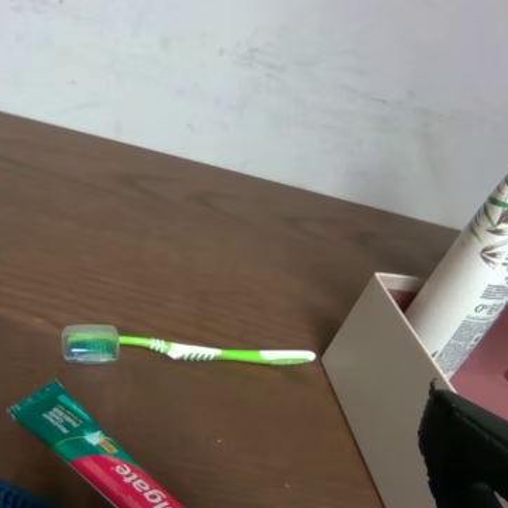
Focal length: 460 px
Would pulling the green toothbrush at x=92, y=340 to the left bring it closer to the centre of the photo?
No
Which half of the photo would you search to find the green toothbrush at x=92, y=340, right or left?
Left
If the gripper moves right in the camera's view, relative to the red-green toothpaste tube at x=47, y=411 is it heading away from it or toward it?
Away from it
